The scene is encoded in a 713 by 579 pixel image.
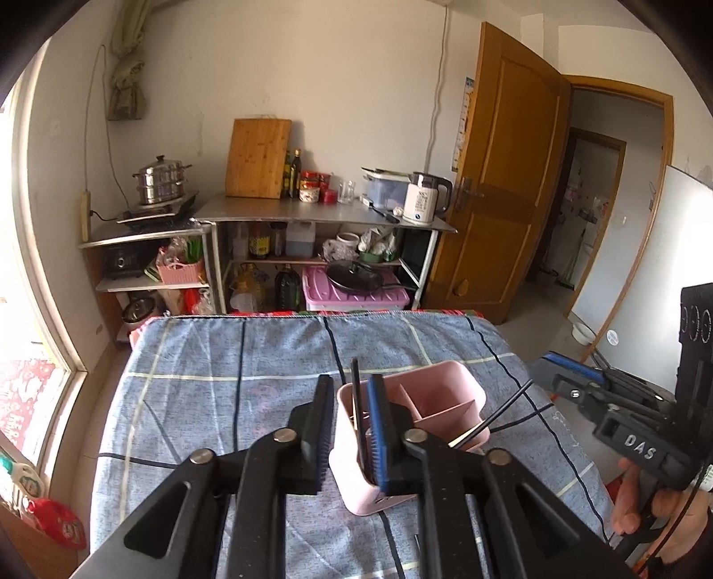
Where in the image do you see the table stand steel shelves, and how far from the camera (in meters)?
(321, 214), 1.145 meters

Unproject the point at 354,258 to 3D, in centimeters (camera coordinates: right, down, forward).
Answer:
(0.7, -29.7, 149.7)

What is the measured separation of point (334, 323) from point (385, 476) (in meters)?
0.48

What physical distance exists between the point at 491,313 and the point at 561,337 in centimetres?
90.0

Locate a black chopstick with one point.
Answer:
(355, 392)

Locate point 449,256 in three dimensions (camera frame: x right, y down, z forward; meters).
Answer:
(0.541, -0.312, 1.451)

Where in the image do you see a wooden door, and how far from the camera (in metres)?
[504,169], 1.186 metres

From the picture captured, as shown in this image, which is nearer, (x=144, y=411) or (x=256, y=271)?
(x=144, y=411)

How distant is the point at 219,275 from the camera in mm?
1134

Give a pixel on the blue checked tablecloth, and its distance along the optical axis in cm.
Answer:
(223, 356), 42.3 cm

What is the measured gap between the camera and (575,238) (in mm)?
2722

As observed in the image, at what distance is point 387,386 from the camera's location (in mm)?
266

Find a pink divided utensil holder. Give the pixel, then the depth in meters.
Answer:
(428,379), 0.288 meters

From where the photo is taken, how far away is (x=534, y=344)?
1803 mm

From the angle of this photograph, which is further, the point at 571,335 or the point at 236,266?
the point at 571,335

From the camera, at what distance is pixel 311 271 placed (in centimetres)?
147.9

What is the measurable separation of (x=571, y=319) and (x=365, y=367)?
2855 millimetres

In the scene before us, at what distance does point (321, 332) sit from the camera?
20.15 inches

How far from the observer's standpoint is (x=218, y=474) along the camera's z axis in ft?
0.20

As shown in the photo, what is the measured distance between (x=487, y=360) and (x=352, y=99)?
56.23 inches

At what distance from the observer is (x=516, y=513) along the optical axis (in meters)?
0.04

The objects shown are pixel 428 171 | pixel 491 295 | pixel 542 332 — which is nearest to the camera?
pixel 428 171
